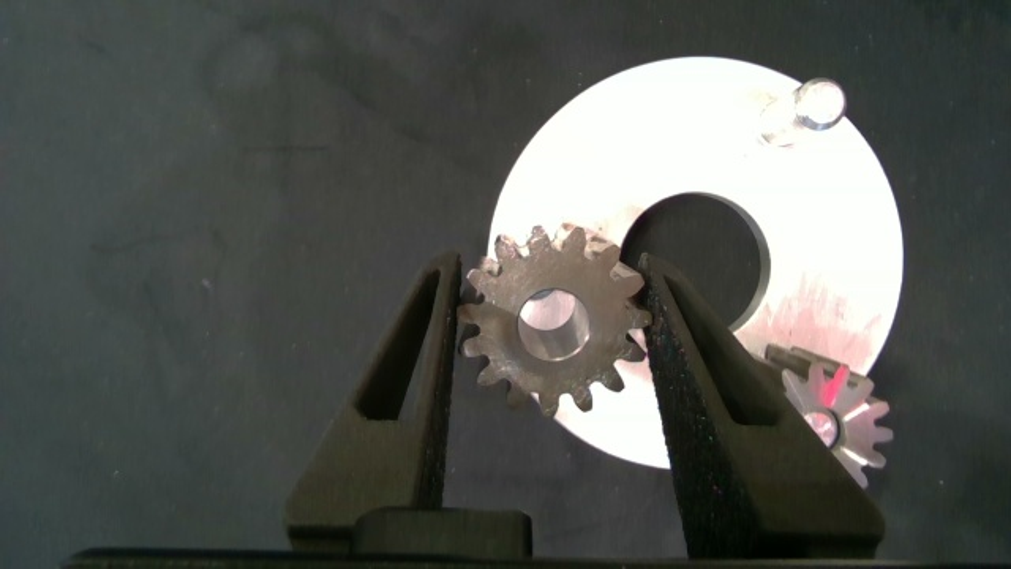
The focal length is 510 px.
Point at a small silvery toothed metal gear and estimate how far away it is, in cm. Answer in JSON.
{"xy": [580, 294], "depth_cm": 11.0}
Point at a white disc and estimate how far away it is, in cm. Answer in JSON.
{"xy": [651, 139], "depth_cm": 16.6}
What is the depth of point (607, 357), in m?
0.11
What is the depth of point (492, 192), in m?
0.18
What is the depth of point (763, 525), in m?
0.06
